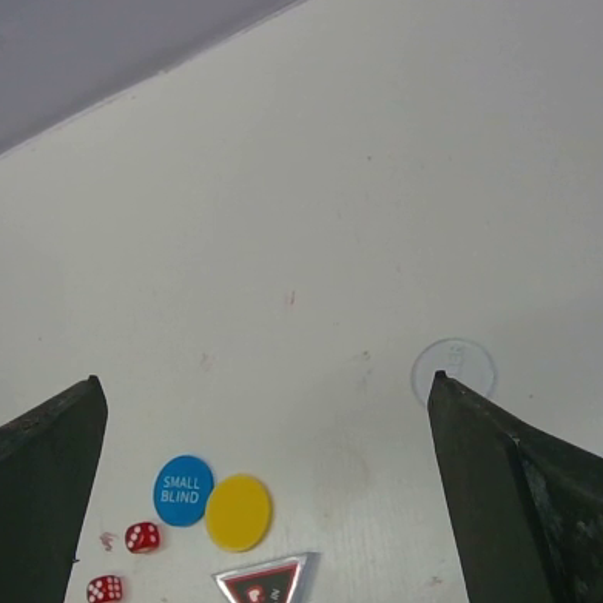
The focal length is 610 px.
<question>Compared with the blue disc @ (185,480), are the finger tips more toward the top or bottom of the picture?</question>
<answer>top</answer>
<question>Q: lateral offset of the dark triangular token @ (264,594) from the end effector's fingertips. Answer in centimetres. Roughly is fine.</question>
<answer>1 cm to the left</answer>
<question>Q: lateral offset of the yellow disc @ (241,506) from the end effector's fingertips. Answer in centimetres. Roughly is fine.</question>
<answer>3 cm to the left</answer>
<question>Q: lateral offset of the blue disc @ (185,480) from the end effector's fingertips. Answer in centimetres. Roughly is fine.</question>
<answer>7 cm to the left</answer>
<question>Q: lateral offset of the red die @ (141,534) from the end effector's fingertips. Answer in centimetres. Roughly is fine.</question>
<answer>10 cm to the left</answer>
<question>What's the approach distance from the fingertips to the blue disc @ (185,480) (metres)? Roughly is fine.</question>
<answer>about 0.11 m</answer>
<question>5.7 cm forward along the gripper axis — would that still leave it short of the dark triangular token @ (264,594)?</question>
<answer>nope</answer>
